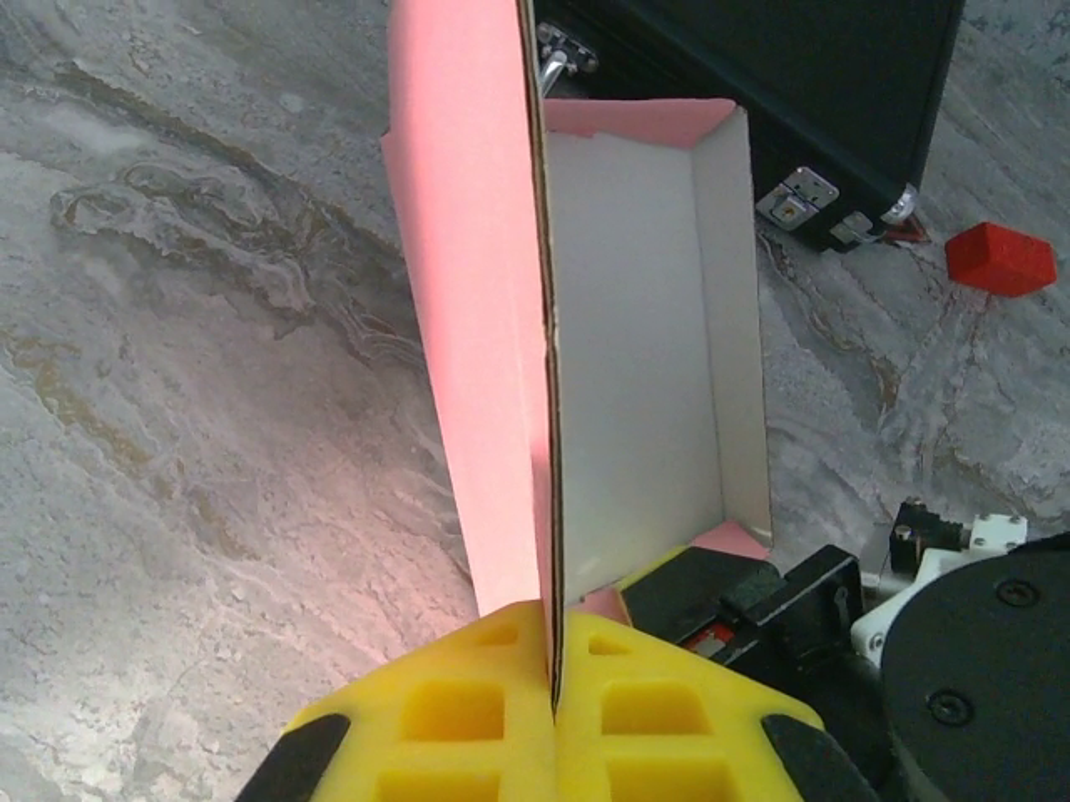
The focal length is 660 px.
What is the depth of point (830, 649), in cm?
20.2
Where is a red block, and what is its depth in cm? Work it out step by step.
Position in the image: (997, 259)
Edges: (992, 293), (1010, 228)
Size in the image = sqrt((1010 - 992)^2 + (293 - 228)^2) = 67 px
Real size: about 4.2 cm
Distance from the camera = focal length * real size / size in the image = 660 * 4.2 / 67 = 41.4 cm
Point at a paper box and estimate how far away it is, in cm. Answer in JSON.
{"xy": [577, 233], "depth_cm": 23.9}
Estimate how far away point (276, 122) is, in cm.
29.8
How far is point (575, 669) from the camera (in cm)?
7.2
